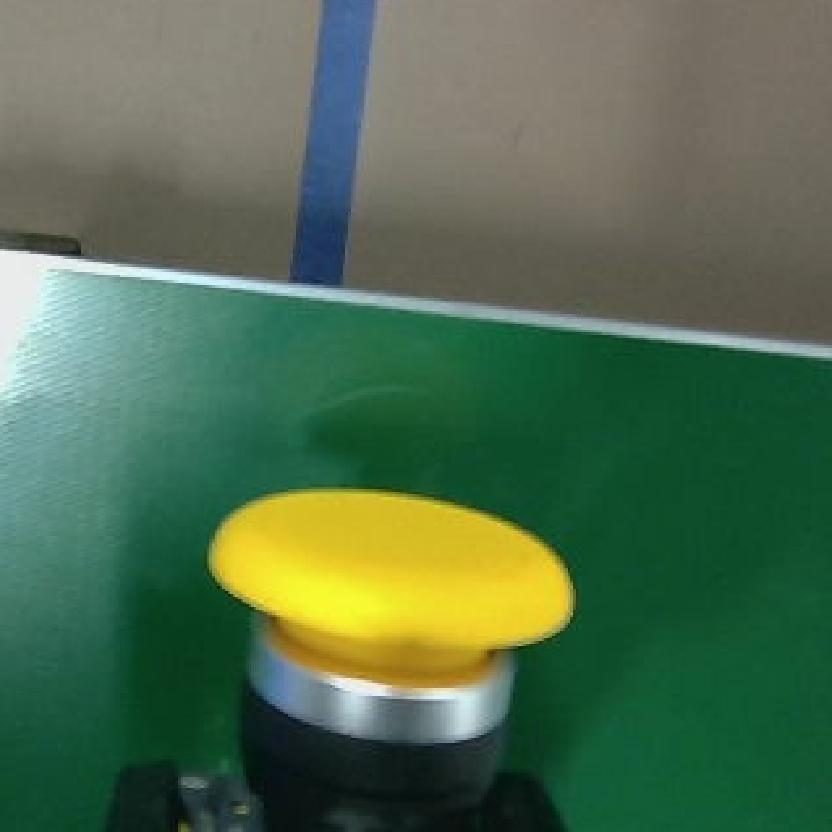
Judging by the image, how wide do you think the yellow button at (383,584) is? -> 0.042 meters
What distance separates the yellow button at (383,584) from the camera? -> 0.134 meters
